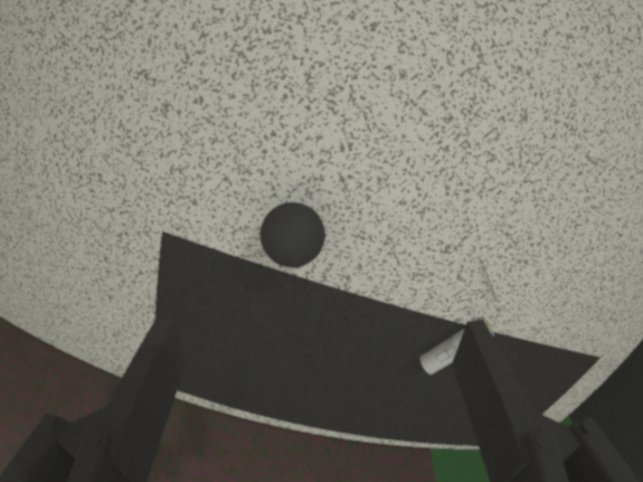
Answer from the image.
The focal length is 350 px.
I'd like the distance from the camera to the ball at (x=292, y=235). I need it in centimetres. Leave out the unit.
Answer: 20.5
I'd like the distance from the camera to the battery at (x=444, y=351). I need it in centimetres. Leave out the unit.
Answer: 28.7
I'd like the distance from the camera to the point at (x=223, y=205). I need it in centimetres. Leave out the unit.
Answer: 24.0
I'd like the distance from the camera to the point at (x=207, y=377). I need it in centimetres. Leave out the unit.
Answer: 34.1
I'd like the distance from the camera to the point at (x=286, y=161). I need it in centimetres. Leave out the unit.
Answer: 22.3
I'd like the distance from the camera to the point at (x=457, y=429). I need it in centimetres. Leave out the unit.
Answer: 39.2
